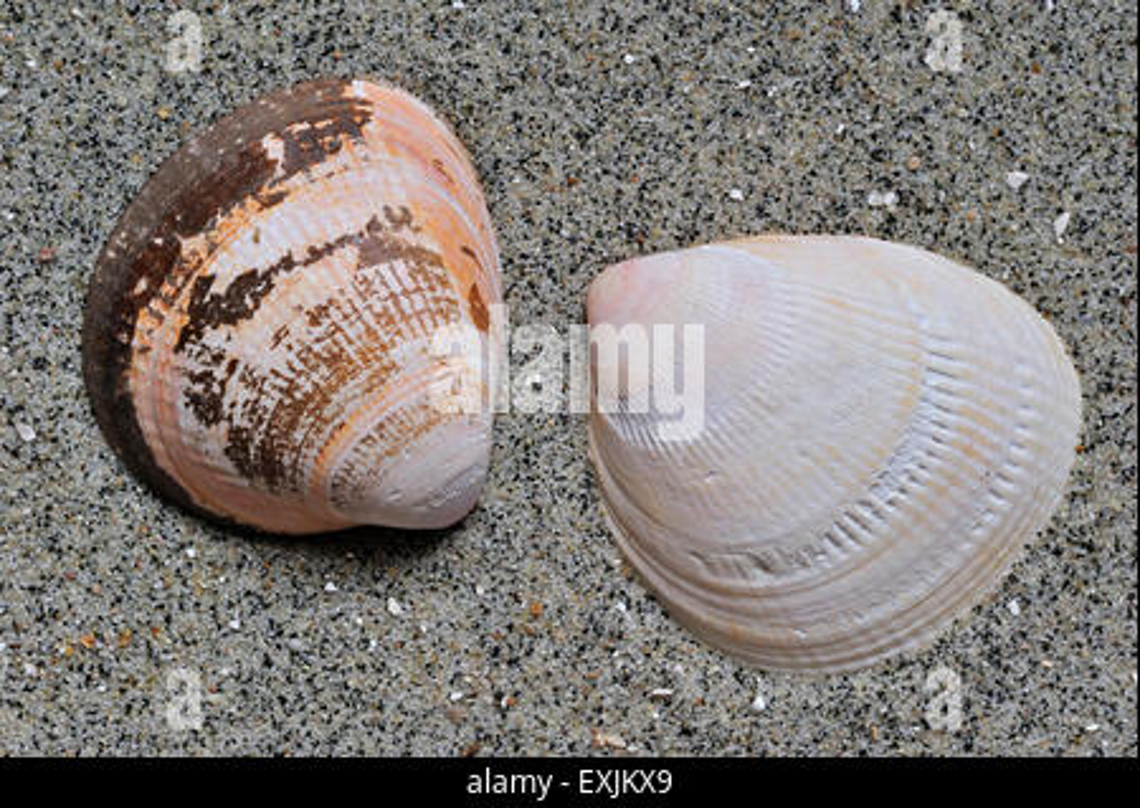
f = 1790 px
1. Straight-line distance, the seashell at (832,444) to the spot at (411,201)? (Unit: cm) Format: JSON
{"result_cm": 5.0}
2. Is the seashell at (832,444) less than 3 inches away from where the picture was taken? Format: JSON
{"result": false}
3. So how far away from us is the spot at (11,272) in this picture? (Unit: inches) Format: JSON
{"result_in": 7.4}
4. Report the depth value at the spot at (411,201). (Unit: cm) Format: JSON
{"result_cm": 18.3}
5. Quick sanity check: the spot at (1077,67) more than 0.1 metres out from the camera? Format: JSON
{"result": true}
